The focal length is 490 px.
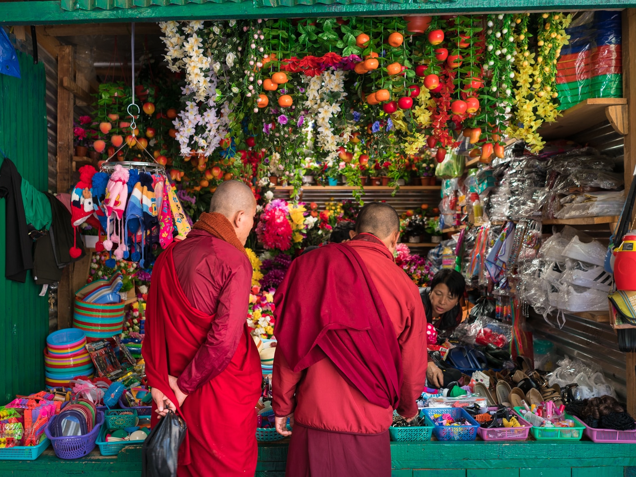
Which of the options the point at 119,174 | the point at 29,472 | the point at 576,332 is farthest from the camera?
the point at 576,332

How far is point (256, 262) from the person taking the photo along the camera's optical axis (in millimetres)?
5039

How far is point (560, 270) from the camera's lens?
10.6 feet

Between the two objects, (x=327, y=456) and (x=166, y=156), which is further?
(x=166, y=156)

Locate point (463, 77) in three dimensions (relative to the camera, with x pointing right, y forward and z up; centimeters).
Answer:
(86, 290, 95)

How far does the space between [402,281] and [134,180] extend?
1.92 m

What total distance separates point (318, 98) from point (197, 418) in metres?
1.92

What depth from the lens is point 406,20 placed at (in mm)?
2712

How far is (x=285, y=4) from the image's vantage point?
2.59 m

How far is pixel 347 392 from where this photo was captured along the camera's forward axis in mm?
2169

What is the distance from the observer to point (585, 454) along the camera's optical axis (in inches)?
107

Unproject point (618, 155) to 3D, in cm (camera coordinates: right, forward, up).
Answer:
(198, 327, 55)

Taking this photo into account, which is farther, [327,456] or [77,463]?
[77,463]

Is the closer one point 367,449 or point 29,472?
point 367,449

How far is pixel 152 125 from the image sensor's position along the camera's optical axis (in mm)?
3781

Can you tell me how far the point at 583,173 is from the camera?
3162 mm

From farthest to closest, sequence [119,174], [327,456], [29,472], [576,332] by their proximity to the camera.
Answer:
[576,332], [119,174], [29,472], [327,456]

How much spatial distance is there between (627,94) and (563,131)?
865 millimetres

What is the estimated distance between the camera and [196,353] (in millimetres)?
2206

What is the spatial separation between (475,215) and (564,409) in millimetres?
2437

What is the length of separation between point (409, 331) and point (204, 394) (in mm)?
990

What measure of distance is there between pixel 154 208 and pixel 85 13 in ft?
3.89

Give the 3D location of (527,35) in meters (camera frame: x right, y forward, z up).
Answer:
(1.18, 2.78, 1.14)
